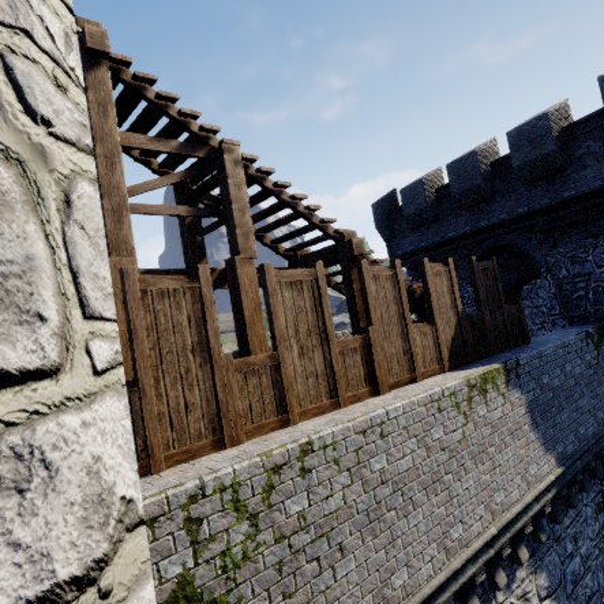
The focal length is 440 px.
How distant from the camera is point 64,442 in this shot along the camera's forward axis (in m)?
1.26

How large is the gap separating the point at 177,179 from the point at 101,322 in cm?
528

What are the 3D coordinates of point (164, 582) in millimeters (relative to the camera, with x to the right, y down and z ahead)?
(-1225, 2477, 3704)

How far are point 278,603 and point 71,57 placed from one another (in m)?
5.04

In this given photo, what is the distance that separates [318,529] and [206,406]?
6.21 ft

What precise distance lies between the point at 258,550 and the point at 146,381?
2.08 m

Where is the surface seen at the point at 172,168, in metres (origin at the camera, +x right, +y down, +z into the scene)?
(-2.36, -2.41, 7.65)

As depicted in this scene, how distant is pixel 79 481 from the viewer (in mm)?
1277

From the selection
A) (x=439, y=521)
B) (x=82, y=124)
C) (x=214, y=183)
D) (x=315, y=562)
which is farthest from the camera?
(x=214, y=183)

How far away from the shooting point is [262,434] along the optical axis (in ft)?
18.0

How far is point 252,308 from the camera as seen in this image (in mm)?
6618

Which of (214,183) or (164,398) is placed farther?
(214,183)

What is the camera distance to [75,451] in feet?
4.20

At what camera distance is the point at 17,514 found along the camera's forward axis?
3.64ft

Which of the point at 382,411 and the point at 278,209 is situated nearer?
the point at 382,411

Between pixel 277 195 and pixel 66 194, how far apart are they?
20.5 feet

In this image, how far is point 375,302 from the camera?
753 centimetres

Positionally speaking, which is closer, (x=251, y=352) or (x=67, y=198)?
(x=67, y=198)

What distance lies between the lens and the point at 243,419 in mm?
5335

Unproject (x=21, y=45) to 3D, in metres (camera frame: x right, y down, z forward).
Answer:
(-0.94, -0.85, 1.36)

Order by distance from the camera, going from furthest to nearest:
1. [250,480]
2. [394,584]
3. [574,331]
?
1. [574,331]
2. [394,584]
3. [250,480]

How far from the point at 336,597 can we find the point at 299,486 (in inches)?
54.3

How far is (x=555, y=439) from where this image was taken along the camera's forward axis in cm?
1003
